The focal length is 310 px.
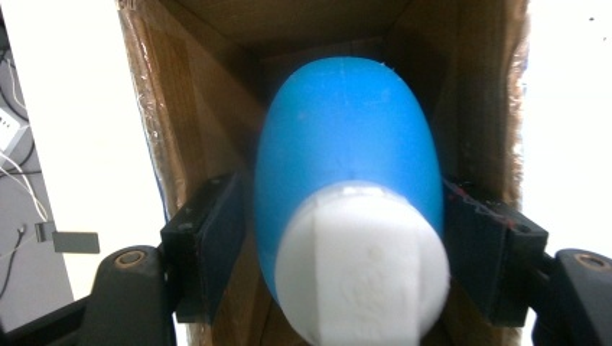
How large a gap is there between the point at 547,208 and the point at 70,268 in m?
0.442

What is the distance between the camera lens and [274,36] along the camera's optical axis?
181mm

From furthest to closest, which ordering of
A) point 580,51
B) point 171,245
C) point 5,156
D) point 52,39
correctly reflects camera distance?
point 5,156 → point 52,39 → point 580,51 → point 171,245

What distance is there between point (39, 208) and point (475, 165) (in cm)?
133.5

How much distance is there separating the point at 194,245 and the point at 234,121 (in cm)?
9.7

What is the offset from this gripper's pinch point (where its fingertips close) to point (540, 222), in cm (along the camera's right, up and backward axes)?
(18.6, -3.4, -14.6)

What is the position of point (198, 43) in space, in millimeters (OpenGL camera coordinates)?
(-43, 52, -124)

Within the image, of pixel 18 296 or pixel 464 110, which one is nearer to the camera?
pixel 464 110

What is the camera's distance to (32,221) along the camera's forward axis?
41.16 inches

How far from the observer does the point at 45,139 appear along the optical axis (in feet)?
0.918

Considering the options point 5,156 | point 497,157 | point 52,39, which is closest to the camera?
point 497,157

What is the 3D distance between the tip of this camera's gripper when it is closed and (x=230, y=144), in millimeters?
53

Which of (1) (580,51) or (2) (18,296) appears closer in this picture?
(1) (580,51)

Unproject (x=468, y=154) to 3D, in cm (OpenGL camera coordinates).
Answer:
(4.7, 0.5, -9.0)

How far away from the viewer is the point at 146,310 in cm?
5.3

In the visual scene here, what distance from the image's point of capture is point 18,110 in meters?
0.964

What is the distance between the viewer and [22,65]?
266mm

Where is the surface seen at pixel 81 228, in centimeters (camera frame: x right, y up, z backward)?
(-21.4, -5.2, -29.7)

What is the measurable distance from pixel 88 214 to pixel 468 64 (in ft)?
1.079

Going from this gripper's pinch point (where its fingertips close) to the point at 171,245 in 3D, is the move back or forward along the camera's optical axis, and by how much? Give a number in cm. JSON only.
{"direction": "back", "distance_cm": 4.6}

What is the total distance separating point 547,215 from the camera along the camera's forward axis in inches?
10.18

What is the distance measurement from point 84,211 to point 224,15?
0.846ft

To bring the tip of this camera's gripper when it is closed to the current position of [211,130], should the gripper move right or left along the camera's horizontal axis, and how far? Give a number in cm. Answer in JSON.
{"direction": "left", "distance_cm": 4.8}

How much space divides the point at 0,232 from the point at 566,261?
149.2 cm

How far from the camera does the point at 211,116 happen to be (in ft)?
0.420

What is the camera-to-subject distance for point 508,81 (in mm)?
79

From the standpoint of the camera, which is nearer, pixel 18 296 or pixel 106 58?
pixel 106 58
